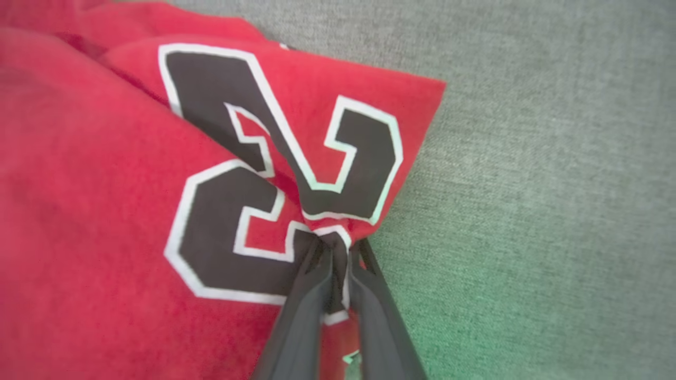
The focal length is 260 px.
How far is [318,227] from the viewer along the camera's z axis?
0.086 meters

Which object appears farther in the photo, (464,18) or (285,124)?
(464,18)

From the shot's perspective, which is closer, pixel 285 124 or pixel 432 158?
pixel 285 124

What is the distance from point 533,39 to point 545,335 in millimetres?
106

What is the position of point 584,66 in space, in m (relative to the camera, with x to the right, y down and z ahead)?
(0.087, -0.043, 0.089)

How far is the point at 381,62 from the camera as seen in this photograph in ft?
0.320

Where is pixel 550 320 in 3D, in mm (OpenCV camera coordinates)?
(76, 47, 91)

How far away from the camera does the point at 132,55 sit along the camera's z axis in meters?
0.081

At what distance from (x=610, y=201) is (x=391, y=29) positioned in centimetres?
9.8

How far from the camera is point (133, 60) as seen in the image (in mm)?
81

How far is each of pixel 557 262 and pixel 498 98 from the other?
61 mm

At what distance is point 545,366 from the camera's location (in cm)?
9.2

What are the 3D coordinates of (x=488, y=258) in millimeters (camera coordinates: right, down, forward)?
(54, 25, 93)

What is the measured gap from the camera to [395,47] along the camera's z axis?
9.7 centimetres

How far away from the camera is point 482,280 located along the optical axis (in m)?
0.094

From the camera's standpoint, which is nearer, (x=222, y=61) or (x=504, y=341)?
(x=222, y=61)

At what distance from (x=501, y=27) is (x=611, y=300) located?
0.341 feet

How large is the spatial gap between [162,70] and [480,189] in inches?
4.36

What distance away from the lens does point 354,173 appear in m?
0.080

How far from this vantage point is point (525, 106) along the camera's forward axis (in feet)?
0.299

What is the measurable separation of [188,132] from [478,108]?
9.7cm
